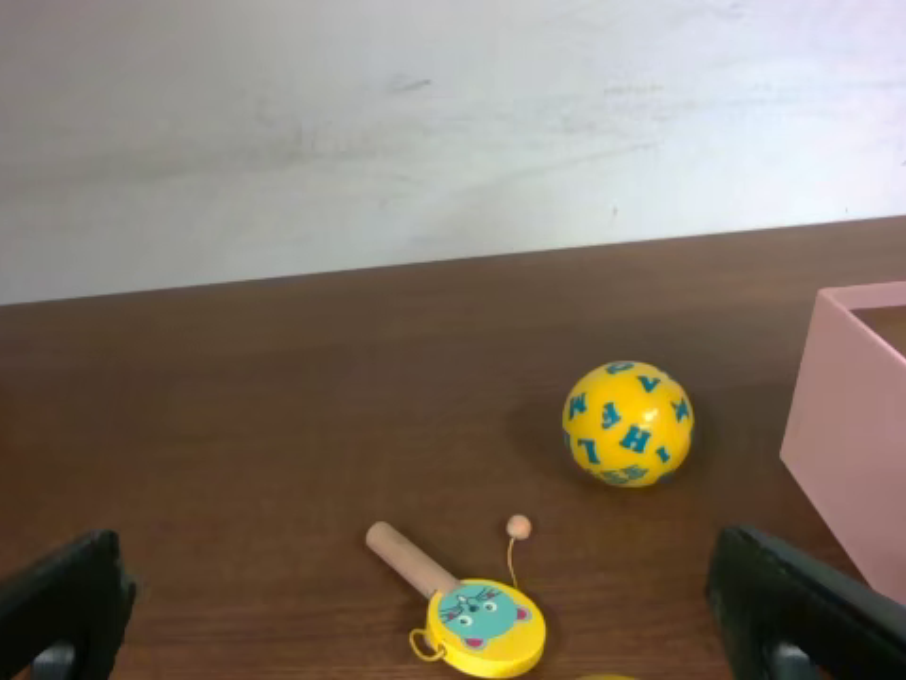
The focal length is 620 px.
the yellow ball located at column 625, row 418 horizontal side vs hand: right
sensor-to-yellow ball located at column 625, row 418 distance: 0.31 metres
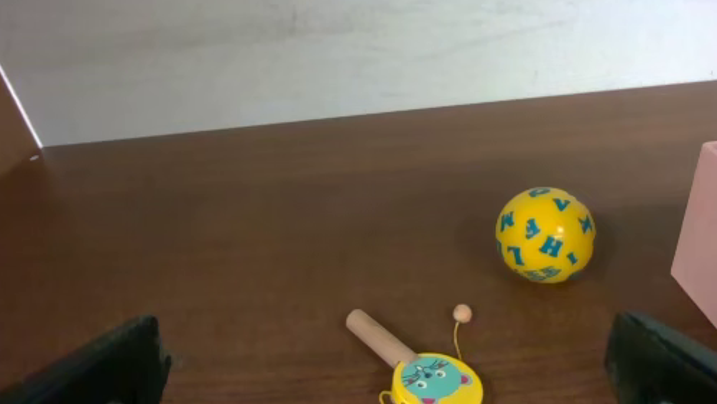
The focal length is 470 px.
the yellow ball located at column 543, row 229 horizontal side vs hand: right
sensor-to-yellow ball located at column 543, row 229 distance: 0.31 metres
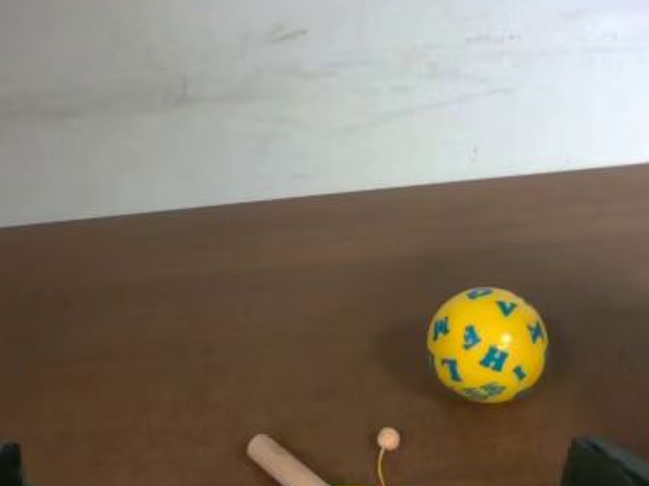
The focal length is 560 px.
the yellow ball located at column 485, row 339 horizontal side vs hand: right
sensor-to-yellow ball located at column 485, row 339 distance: 0.31 metres
